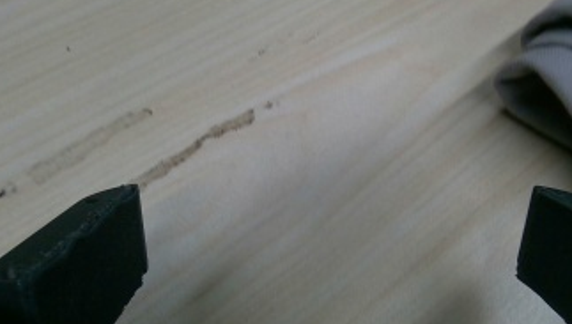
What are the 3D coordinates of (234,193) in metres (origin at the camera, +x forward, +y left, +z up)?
(0.128, 0.017, -0.011)

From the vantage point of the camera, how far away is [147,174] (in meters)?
0.133

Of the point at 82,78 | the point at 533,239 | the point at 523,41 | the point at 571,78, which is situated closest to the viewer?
the point at 533,239

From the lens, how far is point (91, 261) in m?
0.068

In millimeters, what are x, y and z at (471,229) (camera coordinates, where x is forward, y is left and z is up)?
(118, -59, -21)

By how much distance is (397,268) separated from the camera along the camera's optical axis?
0.114m

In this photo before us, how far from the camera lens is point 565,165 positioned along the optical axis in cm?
12.5

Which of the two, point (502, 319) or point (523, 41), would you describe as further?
point (523, 41)

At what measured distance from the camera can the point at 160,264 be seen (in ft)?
0.392

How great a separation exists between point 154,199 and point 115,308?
0.188ft

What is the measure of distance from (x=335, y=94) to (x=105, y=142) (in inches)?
3.35

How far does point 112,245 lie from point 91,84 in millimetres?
100

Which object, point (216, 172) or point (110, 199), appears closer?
point (110, 199)

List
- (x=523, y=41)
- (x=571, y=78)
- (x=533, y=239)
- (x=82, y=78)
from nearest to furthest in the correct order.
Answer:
(x=533, y=239), (x=571, y=78), (x=523, y=41), (x=82, y=78)

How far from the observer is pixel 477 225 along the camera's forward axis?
0.119 meters

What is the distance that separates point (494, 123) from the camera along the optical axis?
5.27 inches

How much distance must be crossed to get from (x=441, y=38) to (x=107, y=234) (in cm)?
13.9

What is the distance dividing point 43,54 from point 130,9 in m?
0.039

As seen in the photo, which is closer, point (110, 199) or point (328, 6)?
point (110, 199)

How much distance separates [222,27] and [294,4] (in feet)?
0.106

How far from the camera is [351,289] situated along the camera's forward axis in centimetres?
11.3

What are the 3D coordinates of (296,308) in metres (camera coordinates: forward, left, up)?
(0.111, -0.003, -0.043)

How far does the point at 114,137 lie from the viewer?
0.460ft
